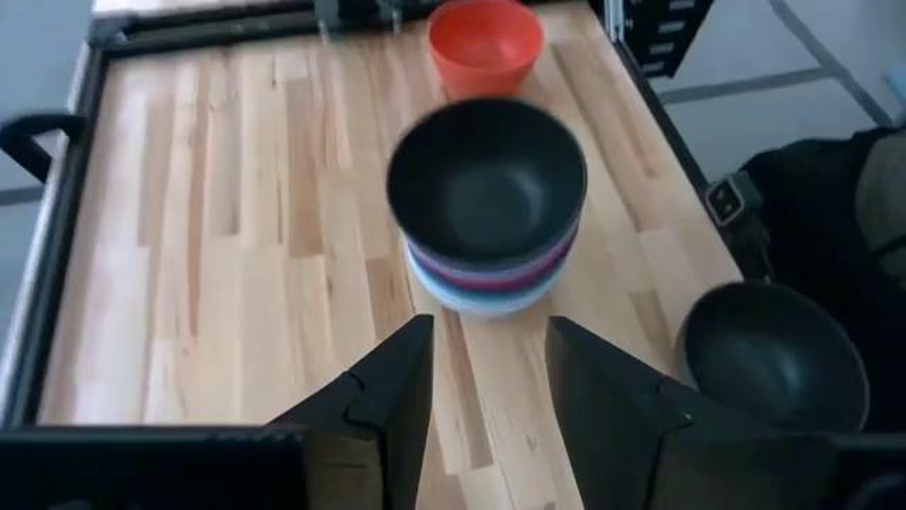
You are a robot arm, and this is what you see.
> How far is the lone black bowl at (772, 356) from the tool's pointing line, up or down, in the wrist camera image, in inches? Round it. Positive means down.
7
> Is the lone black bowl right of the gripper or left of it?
right
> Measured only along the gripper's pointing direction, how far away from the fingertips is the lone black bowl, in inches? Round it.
11
